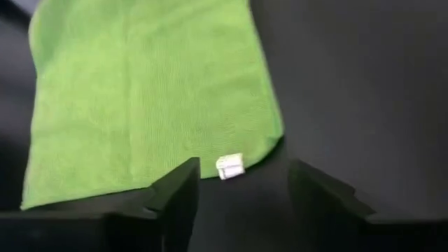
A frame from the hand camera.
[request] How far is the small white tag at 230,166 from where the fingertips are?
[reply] About 0.092 m
